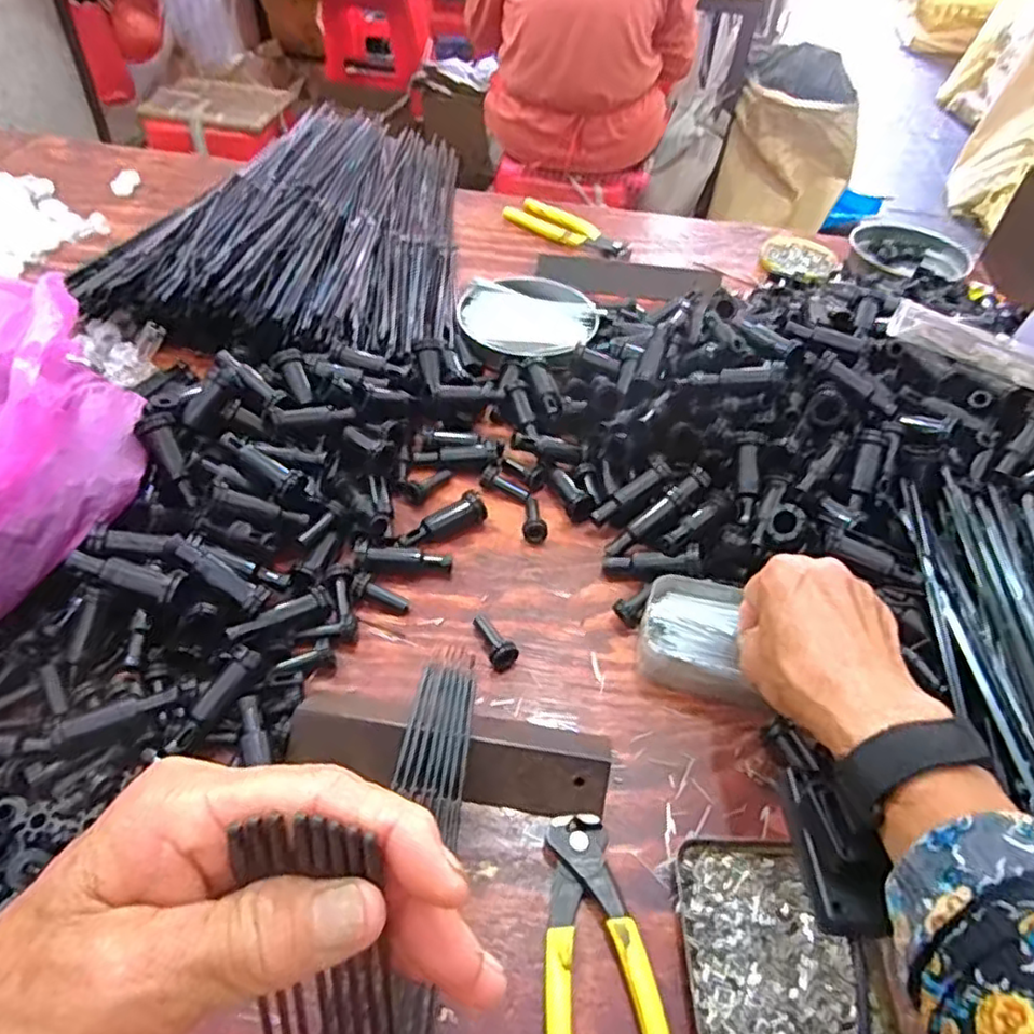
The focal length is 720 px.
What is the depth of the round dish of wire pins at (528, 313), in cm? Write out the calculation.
Opposite edges: (455, 313), (599, 322)
True size parallel to the image plane ~ 13.8 cm
Size in the image = sqrt((599 - 455)**2 + (322 - 313)**2) = 144 px
Distance from the camera = focal length * true size / size in the image = 720 * 13.8 / 144 = 69.0 cm
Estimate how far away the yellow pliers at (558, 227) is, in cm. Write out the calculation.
Opposite edges: (505, 207), (630, 252)
True size parallel to the image plane ~ 15.5 cm
Size in the image = sqrt((630 - 505)**2 + (252 - 207)**2) = 133 px
Distance from the camera = focal length * true size / size in the image = 720 * 15.5 / 133 = 83.9 cm
